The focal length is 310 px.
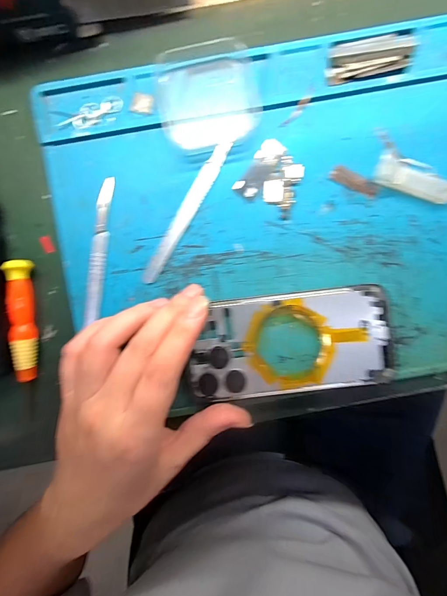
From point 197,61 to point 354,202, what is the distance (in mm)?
145

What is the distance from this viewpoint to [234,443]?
0.472m

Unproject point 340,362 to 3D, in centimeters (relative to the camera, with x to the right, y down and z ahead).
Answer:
(8.3, 4.6, 21.8)

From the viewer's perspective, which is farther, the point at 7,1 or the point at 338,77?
the point at 338,77

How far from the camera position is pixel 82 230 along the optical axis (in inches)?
8.67

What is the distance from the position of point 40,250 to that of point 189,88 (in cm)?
15.7

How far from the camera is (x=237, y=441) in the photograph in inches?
18.64

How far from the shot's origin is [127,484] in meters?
0.178

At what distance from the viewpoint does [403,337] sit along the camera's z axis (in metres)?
0.224

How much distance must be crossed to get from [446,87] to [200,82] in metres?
0.175

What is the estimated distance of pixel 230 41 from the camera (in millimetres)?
198

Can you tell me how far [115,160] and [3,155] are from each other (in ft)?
0.269

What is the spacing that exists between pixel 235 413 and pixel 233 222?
0.132 metres

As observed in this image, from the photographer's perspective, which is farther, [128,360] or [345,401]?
[345,401]

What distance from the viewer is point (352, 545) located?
0.319 meters

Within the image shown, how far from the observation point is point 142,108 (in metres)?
0.217

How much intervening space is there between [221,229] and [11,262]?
0.483 feet

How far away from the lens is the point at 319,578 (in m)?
0.258

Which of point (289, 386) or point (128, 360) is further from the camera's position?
point (289, 386)

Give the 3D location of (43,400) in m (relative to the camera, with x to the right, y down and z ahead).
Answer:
(-0.133, 0.076, 0.226)

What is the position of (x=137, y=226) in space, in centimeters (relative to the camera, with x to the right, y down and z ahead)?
(-6.3, -5.2, 22.2)
